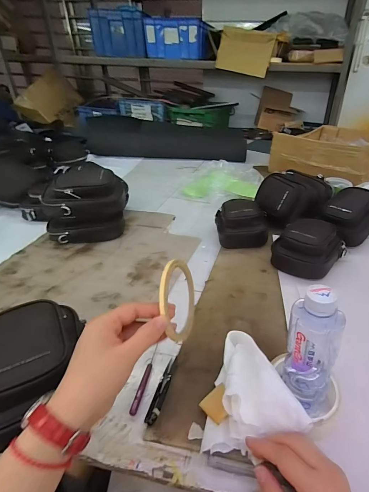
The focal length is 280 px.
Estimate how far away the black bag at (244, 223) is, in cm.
72.6
